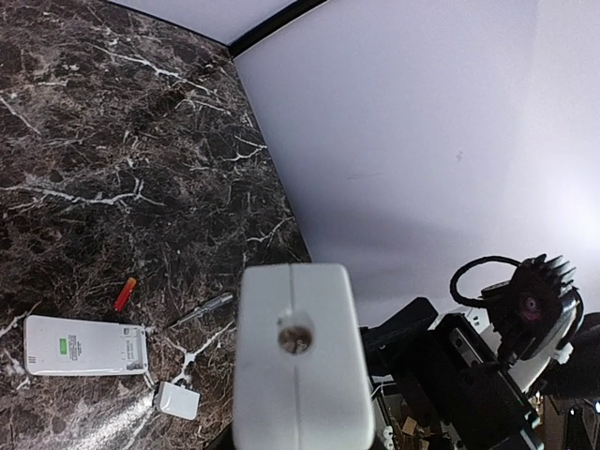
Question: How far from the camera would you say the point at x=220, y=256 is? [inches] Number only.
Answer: 19.2

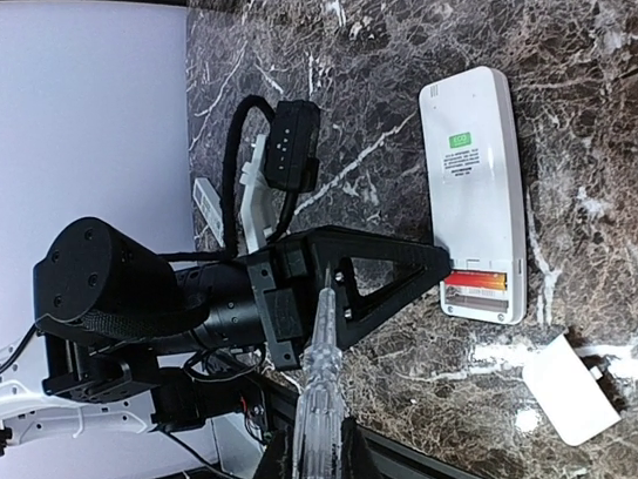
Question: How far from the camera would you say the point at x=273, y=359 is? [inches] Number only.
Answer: 7.9

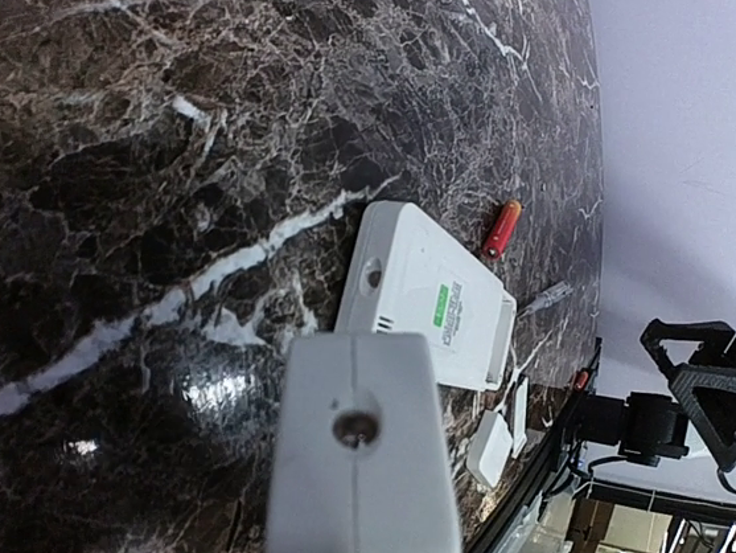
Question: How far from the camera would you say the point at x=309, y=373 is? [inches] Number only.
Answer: 3.3

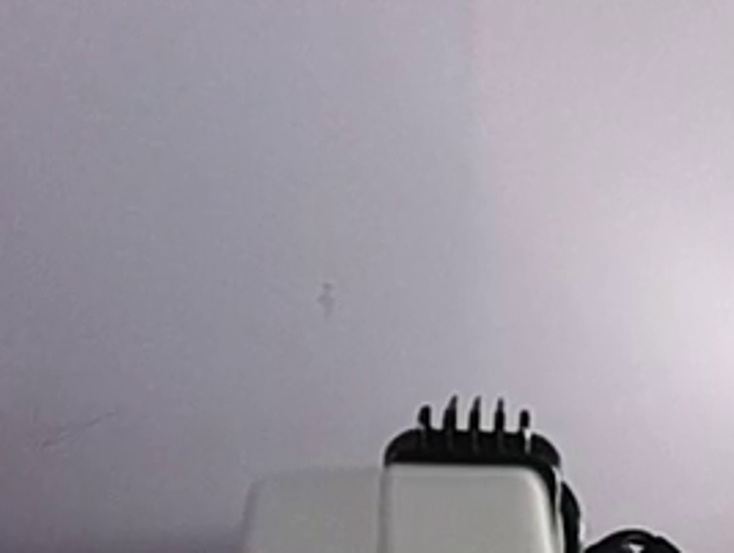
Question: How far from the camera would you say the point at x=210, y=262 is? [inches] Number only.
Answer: 29.5

